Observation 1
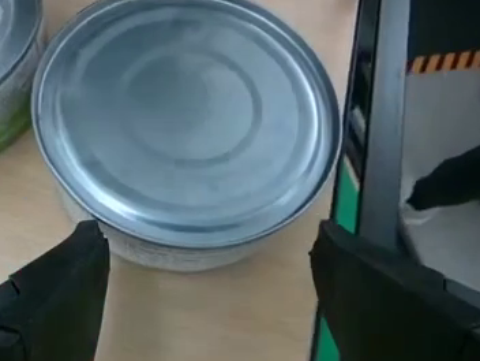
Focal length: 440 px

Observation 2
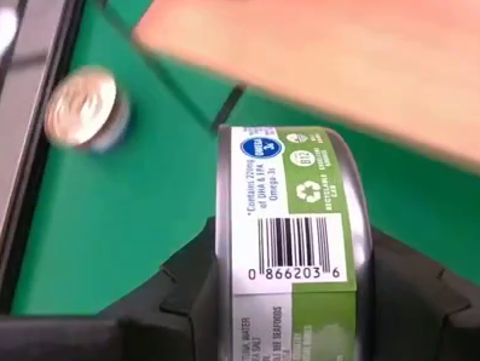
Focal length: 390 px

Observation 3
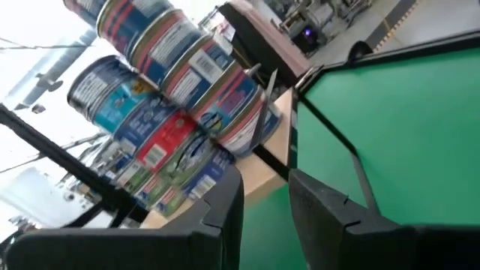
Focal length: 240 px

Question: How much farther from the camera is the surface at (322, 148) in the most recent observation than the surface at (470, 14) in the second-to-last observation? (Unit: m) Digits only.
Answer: 0.288

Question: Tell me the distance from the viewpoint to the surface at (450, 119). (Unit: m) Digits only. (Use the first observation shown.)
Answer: 1.548

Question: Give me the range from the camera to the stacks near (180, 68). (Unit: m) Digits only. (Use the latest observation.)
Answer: 0.248

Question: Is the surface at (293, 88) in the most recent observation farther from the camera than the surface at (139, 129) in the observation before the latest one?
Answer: No

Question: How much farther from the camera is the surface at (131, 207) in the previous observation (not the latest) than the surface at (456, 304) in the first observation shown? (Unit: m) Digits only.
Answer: 0.324

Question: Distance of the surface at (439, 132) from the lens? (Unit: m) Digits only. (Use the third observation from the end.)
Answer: 1.516

